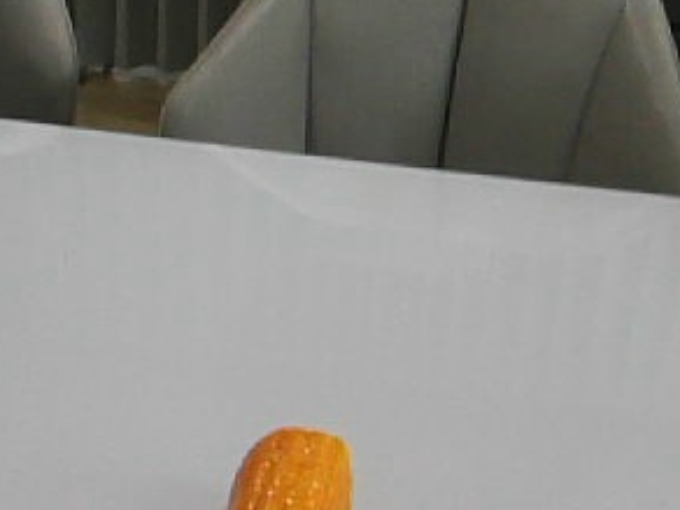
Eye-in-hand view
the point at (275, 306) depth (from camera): 64.6cm
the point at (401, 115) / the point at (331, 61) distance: 8.0cm
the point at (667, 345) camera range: 64.0cm
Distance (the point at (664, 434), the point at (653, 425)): 0.8cm
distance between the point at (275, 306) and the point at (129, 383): 12.3cm
